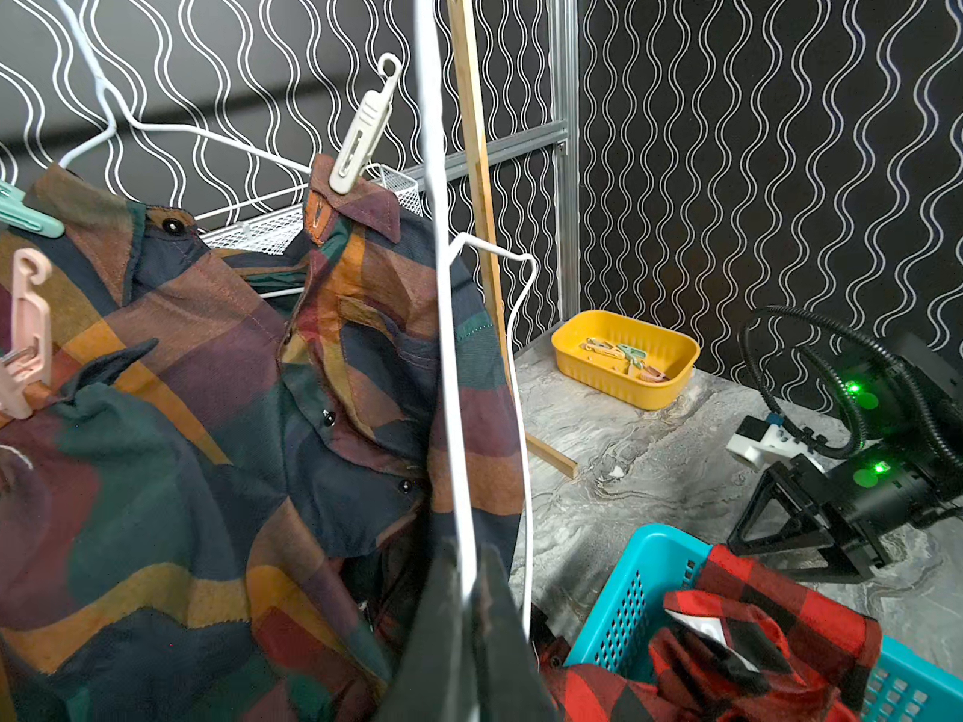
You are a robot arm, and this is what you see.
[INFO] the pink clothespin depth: 162 millimeters
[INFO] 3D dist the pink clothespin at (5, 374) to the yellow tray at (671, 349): 812 millimeters
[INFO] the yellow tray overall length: 257 millimeters
